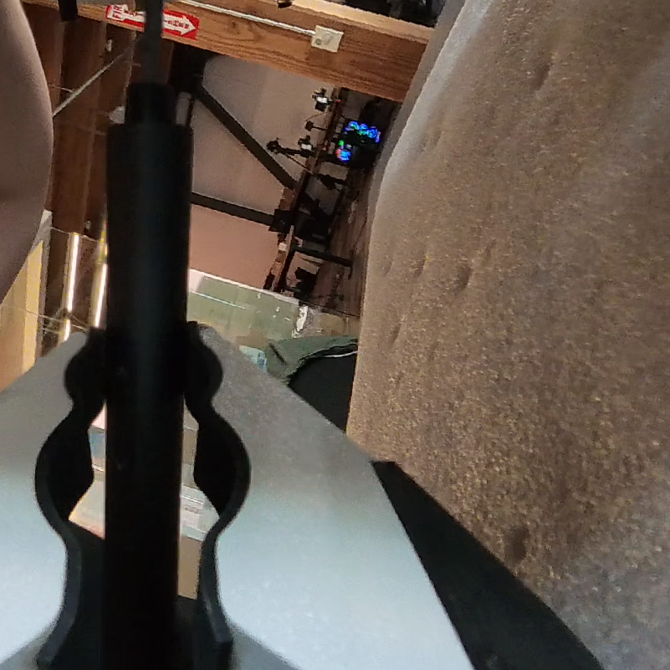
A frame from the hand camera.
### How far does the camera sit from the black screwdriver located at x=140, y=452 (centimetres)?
That's 12.7 cm.

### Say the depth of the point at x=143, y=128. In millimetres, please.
Somewhere near 121 mm.

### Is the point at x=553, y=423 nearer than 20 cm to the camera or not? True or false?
True.

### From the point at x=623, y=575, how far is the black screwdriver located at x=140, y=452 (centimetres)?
7.9 cm

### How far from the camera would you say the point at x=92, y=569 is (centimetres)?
It's 24.0 cm away.

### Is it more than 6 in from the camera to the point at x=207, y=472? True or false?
False.

